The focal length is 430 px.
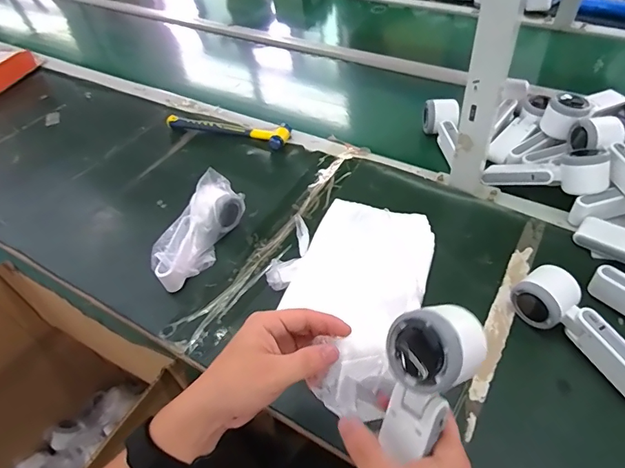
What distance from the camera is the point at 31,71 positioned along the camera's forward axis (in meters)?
1.03

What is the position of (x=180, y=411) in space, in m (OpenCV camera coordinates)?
(-0.104, 0.141, 0.344)

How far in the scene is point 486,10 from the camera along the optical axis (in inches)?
17.71

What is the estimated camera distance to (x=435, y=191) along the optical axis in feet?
2.10

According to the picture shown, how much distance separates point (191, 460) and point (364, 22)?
1805 mm

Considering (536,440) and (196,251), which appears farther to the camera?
(196,251)

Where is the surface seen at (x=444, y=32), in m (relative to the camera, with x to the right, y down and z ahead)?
(0.542, -0.821, 1.723)

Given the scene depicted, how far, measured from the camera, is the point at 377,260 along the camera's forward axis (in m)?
0.56

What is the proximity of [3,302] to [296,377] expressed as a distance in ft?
2.36

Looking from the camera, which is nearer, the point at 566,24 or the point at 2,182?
the point at 2,182

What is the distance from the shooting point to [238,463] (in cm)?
76.1

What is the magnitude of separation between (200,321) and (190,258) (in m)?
0.09

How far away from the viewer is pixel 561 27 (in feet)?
3.32

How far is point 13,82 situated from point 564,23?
1297mm

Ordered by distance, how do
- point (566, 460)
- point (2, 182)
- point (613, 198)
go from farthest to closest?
point (2, 182) > point (613, 198) > point (566, 460)

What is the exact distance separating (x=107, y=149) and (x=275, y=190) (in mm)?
347

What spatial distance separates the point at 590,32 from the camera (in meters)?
0.99

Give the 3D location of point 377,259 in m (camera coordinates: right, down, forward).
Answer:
(0.086, 0.034, 0.555)

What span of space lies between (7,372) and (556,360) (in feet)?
3.14

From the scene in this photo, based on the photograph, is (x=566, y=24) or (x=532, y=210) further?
(x=566, y=24)

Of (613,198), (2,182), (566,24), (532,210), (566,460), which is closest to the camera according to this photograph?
(566,460)

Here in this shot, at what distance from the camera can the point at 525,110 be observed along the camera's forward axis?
73.0cm

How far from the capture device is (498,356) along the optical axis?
1.537 ft
